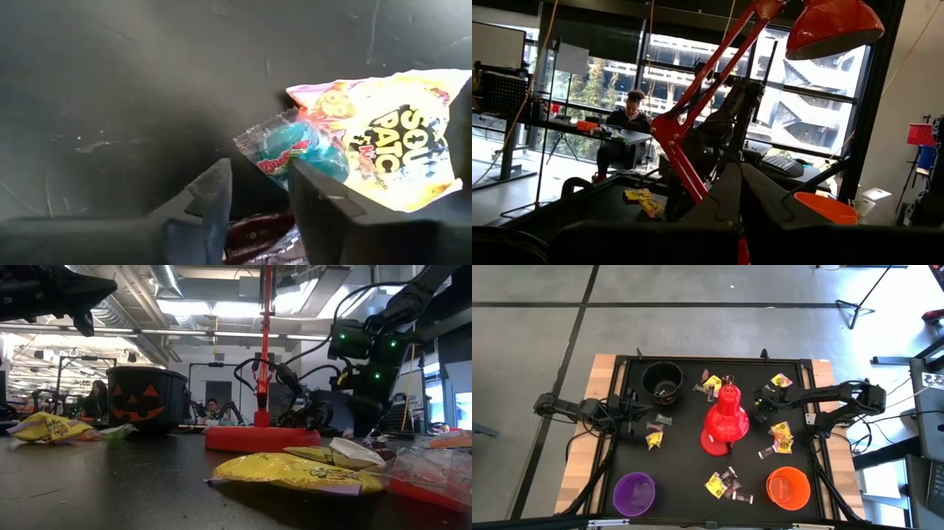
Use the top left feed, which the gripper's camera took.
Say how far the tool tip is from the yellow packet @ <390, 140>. roughly 60 millimetres
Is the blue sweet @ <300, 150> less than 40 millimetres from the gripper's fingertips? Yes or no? yes
